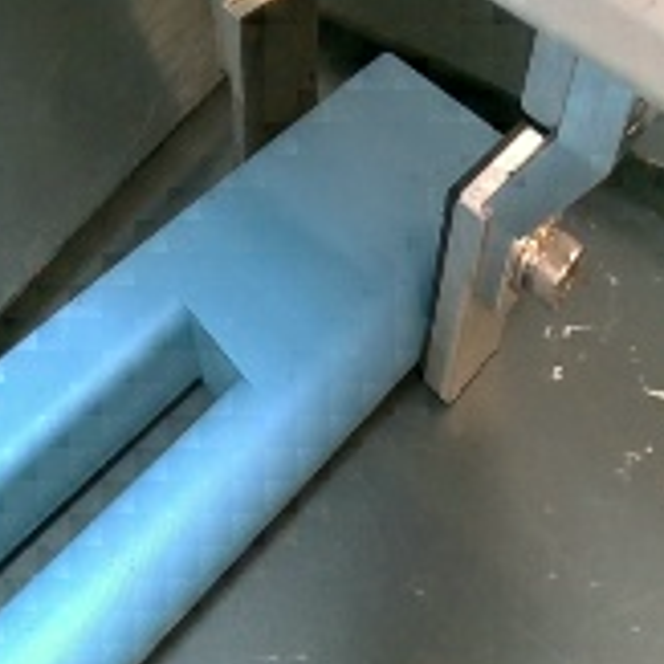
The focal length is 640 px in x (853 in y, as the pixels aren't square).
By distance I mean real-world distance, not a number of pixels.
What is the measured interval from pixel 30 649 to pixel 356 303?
0.258 ft

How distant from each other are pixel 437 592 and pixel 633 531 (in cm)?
3.9

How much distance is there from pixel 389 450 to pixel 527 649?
3.9cm

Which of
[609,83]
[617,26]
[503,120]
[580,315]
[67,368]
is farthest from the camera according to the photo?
[503,120]

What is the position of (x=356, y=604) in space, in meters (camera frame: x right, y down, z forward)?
(0.004, 0.038, 0.116)

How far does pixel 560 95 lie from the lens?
10.8cm

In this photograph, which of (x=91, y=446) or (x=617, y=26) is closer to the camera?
(x=617, y=26)

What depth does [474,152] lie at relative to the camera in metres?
0.159

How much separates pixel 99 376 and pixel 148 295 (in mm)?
17

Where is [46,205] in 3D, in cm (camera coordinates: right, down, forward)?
(-6.7, -2.2, 15.0)

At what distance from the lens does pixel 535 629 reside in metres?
0.113

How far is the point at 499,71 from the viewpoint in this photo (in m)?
0.173

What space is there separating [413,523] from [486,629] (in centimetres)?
2.0

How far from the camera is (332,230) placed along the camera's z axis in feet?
0.480

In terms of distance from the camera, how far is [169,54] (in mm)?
173

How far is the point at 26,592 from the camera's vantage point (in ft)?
0.356

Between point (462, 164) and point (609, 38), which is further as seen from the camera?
point (462, 164)

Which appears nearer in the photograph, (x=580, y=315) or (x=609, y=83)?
(x=609, y=83)

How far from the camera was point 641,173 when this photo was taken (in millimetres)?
162

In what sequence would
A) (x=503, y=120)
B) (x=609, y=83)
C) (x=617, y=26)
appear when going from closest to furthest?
(x=617, y=26) < (x=609, y=83) < (x=503, y=120)

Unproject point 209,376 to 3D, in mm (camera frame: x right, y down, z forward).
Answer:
(-28, 8, 143)

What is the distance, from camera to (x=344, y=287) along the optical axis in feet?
0.454
